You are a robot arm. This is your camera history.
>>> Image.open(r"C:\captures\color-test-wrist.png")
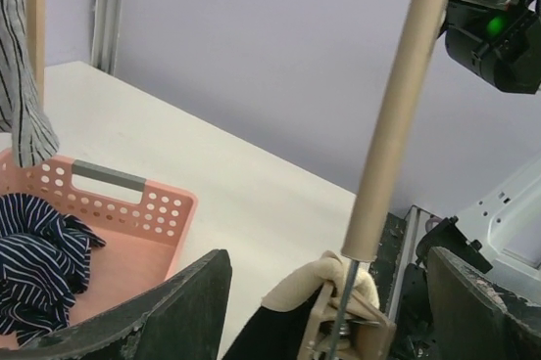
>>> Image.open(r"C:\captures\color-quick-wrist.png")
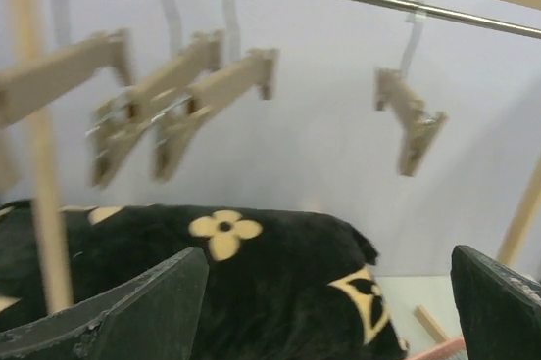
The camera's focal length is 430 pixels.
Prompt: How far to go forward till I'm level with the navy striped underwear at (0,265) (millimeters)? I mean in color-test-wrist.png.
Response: Around 99 millimeters

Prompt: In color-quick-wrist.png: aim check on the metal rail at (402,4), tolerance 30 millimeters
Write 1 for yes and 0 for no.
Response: 0

